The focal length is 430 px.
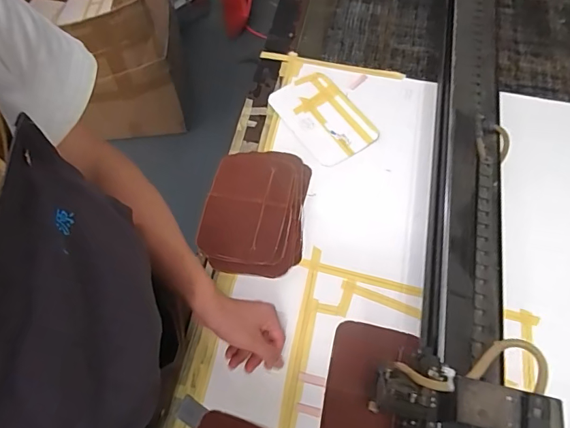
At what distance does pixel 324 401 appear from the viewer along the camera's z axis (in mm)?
602

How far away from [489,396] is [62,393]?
0.362 metres

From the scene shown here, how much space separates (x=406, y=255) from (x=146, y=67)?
3.374ft

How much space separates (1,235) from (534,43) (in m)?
1.001

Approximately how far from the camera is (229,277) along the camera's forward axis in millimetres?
671

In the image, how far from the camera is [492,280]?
0.568m

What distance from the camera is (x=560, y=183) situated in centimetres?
82.3

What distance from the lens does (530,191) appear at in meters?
0.837

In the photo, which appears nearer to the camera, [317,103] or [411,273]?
[411,273]

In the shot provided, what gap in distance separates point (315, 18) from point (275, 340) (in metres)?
0.676

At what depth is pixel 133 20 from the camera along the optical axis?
117.9 cm

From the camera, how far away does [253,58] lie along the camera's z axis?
1.844 meters

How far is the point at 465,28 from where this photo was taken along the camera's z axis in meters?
0.728

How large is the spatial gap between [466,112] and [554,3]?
1.678ft

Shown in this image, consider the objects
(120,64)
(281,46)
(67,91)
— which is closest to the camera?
(67,91)

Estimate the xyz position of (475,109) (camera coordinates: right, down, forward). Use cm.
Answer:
(28.5, -15.8, 67.6)

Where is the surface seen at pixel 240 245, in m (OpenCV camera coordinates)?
(-0.070, 0.049, 0.678)

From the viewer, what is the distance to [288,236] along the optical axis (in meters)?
0.688

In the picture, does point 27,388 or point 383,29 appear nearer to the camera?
point 27,388

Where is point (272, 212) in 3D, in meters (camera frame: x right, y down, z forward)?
(-0.021, -0.002, 0.698)

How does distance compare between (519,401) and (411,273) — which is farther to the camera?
(411,273)

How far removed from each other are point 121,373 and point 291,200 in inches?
16.58

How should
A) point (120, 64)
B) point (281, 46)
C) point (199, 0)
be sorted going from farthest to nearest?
point (199, 0)
point (120, 64)
point (281, 46)
